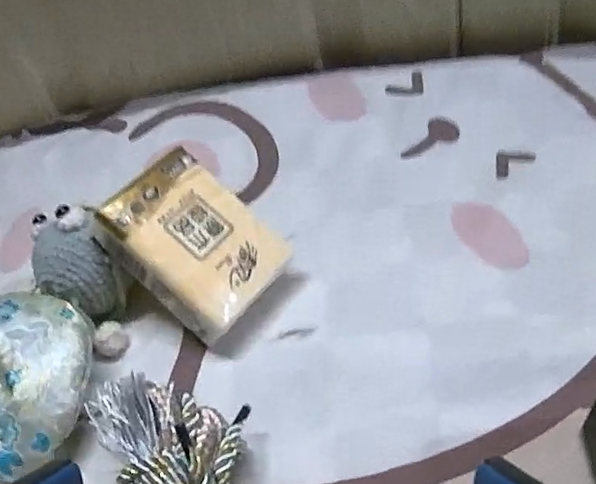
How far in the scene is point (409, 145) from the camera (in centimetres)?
32.5

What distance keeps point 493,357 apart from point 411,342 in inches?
1.34

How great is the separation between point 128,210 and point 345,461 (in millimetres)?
133

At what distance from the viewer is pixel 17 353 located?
228 millimetres

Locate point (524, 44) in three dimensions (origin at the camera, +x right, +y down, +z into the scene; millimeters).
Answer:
(151, -135, 374)

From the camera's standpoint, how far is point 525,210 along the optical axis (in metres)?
0.282

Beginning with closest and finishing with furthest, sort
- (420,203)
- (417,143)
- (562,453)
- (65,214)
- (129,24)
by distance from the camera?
(562,453), (65,214), (420,203), (417,143), (129,24)

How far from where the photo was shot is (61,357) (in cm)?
22.8

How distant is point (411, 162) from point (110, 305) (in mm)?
168

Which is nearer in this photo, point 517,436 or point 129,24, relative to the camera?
point 517,436

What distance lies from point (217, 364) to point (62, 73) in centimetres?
24.7

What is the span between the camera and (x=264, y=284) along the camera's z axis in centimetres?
25.3

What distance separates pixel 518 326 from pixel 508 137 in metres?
0.123

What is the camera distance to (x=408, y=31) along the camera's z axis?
0.369 m

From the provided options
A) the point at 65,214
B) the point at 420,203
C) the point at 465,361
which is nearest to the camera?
the point at 465,361

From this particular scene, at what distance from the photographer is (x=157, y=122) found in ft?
1.213

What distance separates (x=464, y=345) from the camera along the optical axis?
0.780ft

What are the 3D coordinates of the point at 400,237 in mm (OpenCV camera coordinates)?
(48, -3, 283)

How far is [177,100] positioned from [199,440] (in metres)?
0.248

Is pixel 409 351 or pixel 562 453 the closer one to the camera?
pixel 562 453

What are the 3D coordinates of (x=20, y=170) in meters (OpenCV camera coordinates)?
(-0.182, -0.051, 0.371)

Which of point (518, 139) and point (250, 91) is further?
point (250, 91)

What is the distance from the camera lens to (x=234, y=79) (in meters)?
0.394
